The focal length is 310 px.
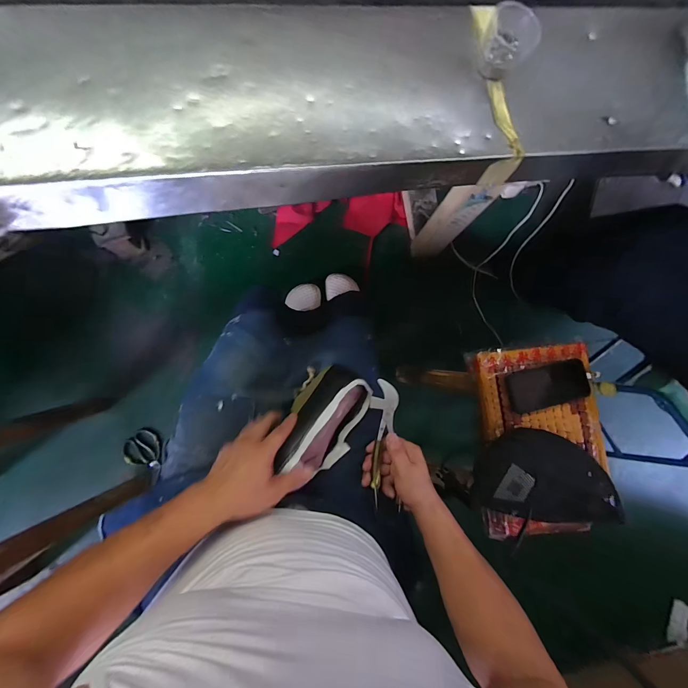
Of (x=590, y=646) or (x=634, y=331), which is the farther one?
(x=590, y=646)

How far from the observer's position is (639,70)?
434 millimetres

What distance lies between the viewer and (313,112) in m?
0.389

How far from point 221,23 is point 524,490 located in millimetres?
794

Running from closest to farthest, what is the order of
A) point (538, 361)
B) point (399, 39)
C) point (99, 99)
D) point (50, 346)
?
1. point (99, 99)
2. point (399, 39)
3. point (538, 361)
4. point (50, 346)

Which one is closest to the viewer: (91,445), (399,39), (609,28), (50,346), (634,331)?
(399,39)

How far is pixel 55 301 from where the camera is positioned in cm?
102.3

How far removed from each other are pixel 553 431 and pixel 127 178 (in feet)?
2.585

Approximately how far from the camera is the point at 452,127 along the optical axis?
40.5 cm

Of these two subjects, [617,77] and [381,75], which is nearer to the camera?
[381,75]

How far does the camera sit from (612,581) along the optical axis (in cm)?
102.1

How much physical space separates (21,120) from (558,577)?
1.753 meters

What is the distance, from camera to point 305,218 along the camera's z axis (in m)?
1.038

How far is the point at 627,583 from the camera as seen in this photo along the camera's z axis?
0.999 meters

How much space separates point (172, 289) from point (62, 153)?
662 millimetres

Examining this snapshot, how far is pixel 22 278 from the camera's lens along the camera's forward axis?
0.972 meters

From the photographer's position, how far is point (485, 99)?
0.416 meters

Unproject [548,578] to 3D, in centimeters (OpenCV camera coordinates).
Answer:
(75.3, 86.2, 115.5)

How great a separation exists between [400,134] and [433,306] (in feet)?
2.328

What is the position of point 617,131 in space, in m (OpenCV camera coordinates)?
(0.372, -0.289, 0.428)

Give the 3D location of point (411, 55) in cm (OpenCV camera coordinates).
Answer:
(8.6, -37.0, 40.3)

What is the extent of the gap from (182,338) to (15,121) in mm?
678

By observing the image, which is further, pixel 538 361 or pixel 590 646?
pixel 590 646
